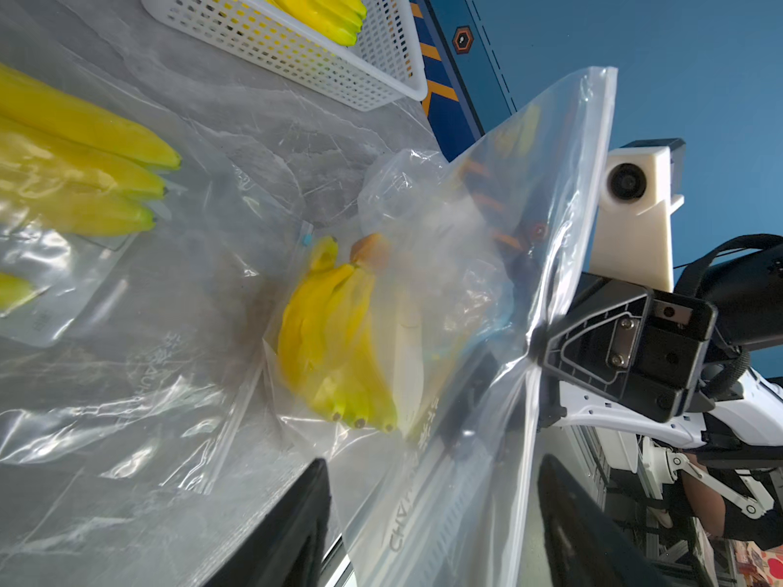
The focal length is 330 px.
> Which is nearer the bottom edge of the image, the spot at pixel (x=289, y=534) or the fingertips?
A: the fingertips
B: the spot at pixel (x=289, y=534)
B: the spot at pixel (x=289, y=534)
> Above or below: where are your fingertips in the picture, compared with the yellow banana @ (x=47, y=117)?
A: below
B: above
A: below
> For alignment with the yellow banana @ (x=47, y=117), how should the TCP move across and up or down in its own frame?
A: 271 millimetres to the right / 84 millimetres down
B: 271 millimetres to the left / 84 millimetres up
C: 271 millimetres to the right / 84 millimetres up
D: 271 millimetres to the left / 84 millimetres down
B: 271 millimetres to the left / 84 millimetres up
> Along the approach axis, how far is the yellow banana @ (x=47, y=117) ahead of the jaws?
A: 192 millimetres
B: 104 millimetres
A: 192 millimetres
